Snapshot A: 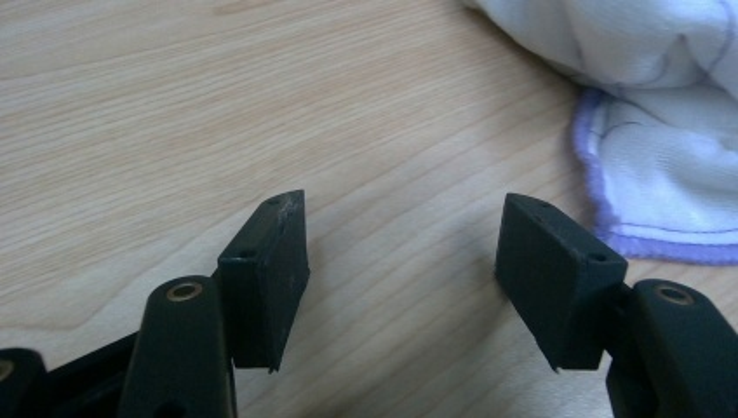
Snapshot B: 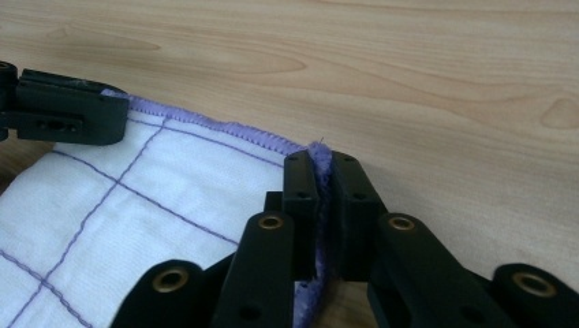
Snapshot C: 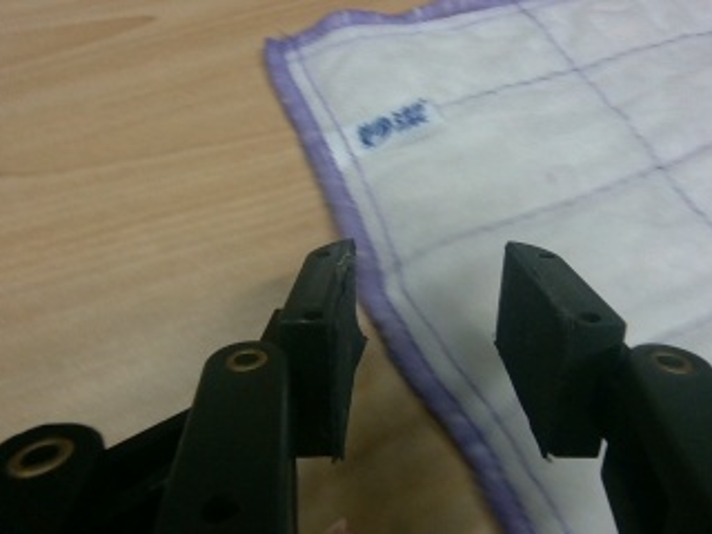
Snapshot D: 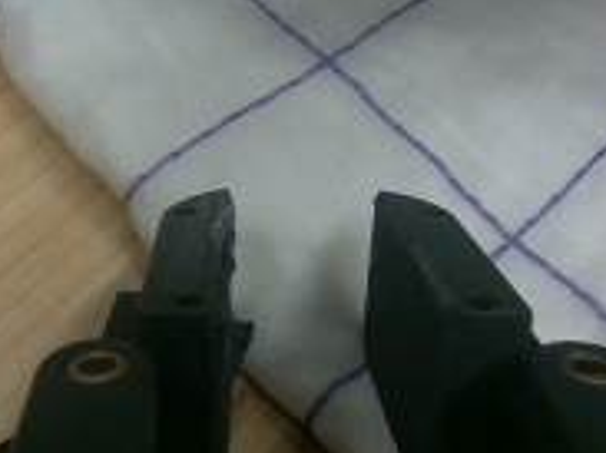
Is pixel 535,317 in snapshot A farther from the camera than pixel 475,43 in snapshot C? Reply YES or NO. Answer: NO.
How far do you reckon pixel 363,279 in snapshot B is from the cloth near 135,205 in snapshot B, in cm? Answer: Around 9.4 cm.
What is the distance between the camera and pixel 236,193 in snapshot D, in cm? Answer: Around 12.6 cm.
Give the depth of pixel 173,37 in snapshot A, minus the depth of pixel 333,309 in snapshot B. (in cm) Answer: 6.4 cm.
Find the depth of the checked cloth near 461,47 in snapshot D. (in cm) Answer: Around 15.0 cm.
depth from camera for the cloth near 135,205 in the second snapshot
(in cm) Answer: Around 12.1 cm.
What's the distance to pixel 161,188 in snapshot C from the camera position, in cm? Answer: Around 14.0 cm.
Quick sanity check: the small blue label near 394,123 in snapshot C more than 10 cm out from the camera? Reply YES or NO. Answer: YES.
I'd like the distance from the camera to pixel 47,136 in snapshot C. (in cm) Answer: Around 14.8 cm.
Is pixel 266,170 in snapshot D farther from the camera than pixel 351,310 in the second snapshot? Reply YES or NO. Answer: YES.
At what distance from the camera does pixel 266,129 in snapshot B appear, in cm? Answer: Around 13.5 cm.
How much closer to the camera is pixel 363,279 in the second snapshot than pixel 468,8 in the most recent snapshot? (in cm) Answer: 7.9 cm.
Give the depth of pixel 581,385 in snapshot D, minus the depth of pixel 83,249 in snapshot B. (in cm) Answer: -4.8 cm.
